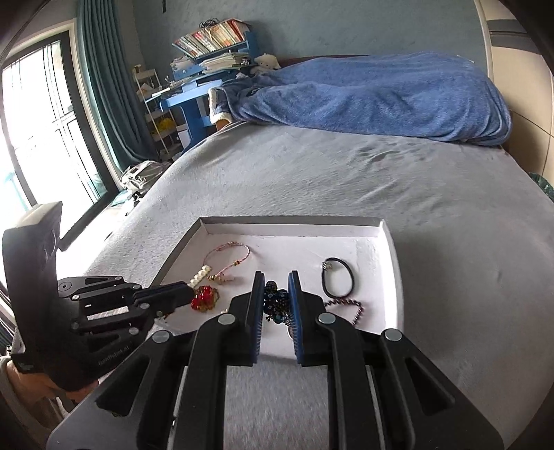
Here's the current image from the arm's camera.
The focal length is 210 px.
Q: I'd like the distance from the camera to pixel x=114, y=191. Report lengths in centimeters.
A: 165.5 cm
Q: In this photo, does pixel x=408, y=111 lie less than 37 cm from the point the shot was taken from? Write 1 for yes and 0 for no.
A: 0
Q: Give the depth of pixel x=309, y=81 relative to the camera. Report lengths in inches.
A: 34.1 in
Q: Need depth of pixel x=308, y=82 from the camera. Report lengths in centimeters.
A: 80.4 cm
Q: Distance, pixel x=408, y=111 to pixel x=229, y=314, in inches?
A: 34.4 in
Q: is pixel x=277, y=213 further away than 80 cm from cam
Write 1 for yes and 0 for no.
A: 0
